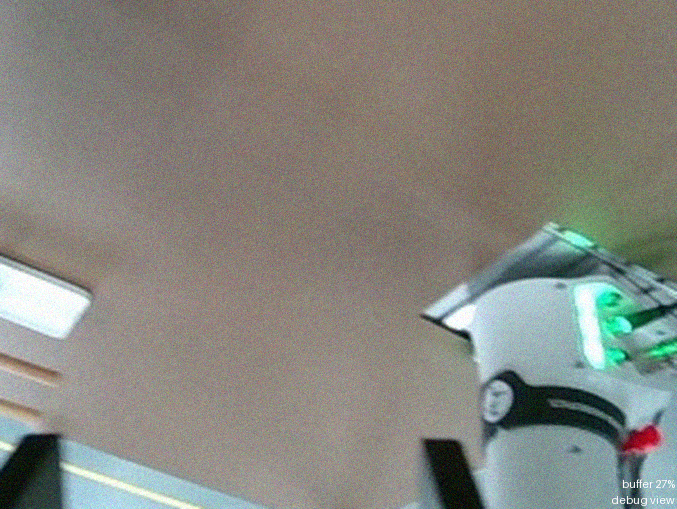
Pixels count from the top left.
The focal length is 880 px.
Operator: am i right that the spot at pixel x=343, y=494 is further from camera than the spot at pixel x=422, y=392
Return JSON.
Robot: {"estimate": true}
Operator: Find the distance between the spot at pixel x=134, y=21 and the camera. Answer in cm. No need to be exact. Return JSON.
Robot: {"estimate_cm": 63}
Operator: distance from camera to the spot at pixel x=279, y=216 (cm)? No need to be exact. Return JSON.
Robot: {"estimate_cm": 80}
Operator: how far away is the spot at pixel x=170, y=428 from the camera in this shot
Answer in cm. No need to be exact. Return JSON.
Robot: {"estimate_cm": 118}
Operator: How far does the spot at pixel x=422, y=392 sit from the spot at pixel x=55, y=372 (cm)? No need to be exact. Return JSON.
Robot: {"estimate_cm": 44}
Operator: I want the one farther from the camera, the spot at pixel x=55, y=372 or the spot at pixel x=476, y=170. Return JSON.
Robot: {"estimate": "spot at pixel x=55, y=372"}
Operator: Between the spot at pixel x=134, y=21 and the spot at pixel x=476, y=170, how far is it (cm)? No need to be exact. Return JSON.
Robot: {"estimate_cm": 30}
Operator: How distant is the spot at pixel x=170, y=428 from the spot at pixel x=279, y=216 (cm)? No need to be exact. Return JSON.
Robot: {"estimate_cm": 49}
